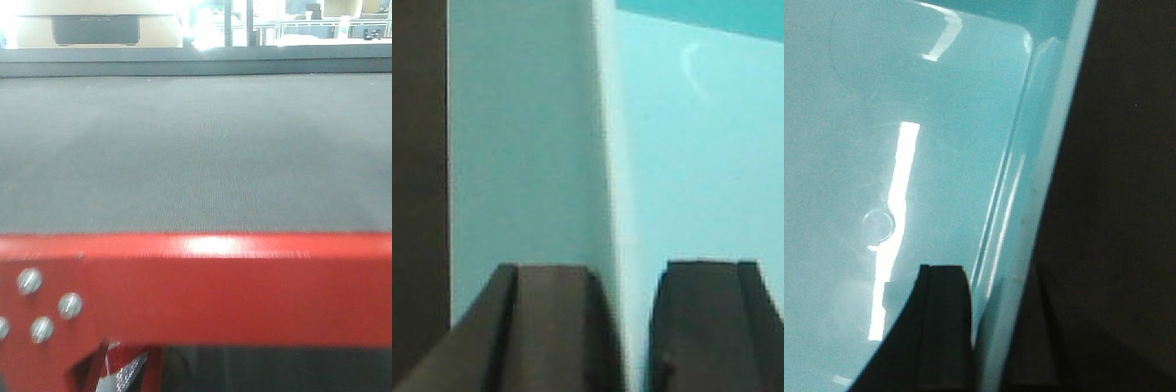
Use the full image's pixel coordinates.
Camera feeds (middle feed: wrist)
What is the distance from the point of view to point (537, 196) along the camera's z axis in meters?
0.162

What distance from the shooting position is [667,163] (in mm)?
247

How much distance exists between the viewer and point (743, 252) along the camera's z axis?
24.7 cm

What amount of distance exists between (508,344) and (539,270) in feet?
0.051

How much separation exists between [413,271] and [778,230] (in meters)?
0.373

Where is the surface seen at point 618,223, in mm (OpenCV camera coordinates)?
(4, 4, 118)

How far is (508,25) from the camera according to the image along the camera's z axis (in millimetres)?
189

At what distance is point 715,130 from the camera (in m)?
0.261

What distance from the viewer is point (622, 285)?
10.9 centimetres

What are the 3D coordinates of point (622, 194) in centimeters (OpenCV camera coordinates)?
(0.5, 0.0, 12.2)

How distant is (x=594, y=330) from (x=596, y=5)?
5.9cm

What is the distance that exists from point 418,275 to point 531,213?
0.434 m

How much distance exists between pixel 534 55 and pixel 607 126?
1.89 inches

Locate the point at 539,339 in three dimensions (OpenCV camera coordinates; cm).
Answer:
(-0.5, 1.6, 9.8)

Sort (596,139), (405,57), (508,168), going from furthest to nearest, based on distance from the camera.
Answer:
(405,57) > (508,168) > (596,139)

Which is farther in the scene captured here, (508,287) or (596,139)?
(596,139)

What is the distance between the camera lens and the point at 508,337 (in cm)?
9.9

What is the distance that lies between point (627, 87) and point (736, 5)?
0.163 ft

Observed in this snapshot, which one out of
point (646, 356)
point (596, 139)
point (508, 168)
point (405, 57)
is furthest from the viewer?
point (405, 57)

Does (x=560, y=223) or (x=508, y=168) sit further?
(x=508, y=168)

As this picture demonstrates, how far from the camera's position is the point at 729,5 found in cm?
27.0

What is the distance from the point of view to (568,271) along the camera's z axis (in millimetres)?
111
